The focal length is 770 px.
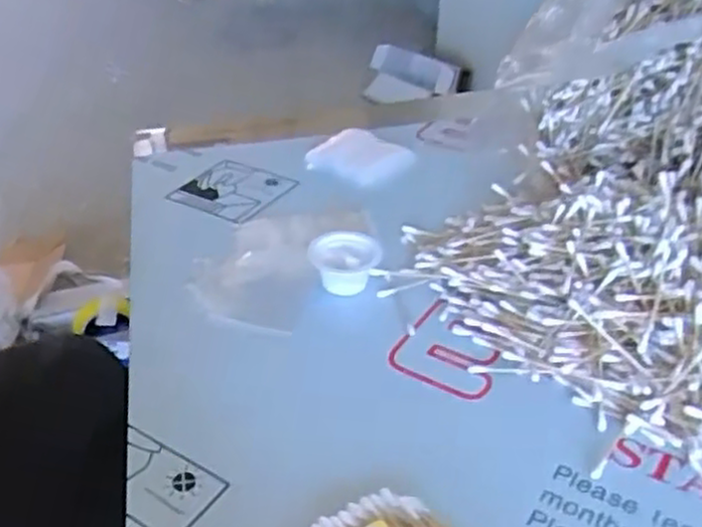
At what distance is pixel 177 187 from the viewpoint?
72.5cm

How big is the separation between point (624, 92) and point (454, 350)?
0.275 meters

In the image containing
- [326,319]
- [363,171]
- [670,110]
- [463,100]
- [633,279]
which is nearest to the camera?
[633,279]

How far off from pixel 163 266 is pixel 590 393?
320 millimetres

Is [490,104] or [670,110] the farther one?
[490,104]

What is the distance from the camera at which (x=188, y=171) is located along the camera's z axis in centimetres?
74.9

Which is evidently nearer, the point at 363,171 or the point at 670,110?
the point at 670,110

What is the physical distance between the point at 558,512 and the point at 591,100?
0.374 m

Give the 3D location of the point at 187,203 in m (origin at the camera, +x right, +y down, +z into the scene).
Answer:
(-0.151, -0.056, 0.697)

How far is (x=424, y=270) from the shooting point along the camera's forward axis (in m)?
0.588

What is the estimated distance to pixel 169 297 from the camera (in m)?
0.569

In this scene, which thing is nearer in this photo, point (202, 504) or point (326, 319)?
point (202, 504)

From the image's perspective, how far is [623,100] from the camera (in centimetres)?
65.7

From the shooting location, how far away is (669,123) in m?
0.629

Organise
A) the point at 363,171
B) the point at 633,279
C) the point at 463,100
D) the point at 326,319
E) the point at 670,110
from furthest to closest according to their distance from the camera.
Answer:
the point at 463,100, the point at 363,171, the point at 670,110, the point at 326,319, the point at 633,279

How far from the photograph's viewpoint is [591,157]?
66.4 centimetres

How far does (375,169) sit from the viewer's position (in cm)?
74.3

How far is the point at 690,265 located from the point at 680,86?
0.619 ft

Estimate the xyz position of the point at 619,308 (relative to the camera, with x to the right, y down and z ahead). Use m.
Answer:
(0.165, 0.028, 0.499)

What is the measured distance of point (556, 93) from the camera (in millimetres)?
682

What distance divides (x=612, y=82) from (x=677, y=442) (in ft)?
1.036

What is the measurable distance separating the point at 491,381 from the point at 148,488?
0.227 meters

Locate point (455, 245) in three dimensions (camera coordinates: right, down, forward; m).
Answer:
(0.080, -0.014, 0.608)
